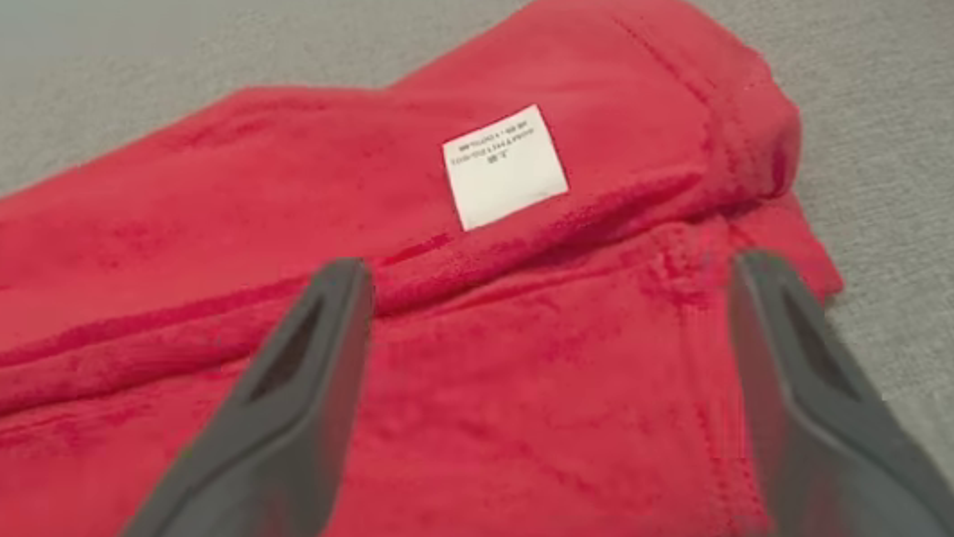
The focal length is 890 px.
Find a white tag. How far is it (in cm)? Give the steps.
Location: (502, 160)
Opposite edges: (451, 188), (552, 147)
Span in the image = √((552 - 451)² + (188 - 147)²) = 109 px
Actual span ≈ 2.5 cm
Depth = focal length · actual span / span in the image = 890 · 2.5 / 109 = 20.4 cm
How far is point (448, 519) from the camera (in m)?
0.159
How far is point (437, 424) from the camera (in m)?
0.172
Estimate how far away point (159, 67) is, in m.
0.353
